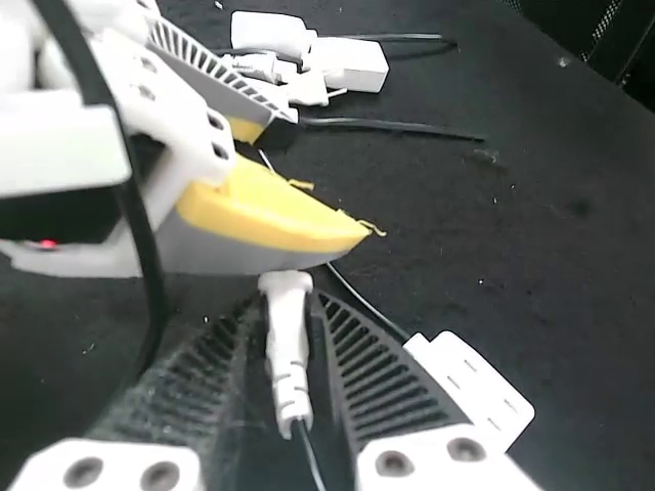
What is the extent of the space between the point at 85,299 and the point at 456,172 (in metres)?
0.220

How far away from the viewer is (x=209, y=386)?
92 mm

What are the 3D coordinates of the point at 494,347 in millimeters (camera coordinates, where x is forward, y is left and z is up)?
(228, -84, -53)

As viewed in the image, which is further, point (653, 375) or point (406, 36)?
point (406, 36)

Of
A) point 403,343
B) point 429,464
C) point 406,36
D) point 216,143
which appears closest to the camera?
point 429,464

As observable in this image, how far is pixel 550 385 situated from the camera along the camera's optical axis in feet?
0.727

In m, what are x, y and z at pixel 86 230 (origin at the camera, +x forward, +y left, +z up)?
(0.116, 0.059, 0.002)

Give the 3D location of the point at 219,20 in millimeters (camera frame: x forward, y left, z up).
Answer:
(337, 74, 157)

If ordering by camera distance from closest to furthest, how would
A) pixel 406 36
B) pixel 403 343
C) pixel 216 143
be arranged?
1. pixel 216 143
2. pixel 403 343
3. pixel 406 36

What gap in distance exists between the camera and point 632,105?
37.7 centimetres

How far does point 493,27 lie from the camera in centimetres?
40.7

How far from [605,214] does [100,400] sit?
0.301 metres

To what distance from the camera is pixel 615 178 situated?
1.052 feet

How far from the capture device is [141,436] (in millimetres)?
80

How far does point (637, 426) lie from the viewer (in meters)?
0.218

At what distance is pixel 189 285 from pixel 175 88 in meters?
0.123

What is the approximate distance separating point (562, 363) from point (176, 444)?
210 mm

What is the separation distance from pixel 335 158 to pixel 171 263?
0.559ft

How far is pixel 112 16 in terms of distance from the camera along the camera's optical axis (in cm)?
11.7

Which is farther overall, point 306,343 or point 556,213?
point 556,213

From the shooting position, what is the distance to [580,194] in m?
0.304

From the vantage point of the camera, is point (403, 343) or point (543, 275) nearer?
point (403, 343)

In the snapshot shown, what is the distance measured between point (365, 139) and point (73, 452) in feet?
0.825
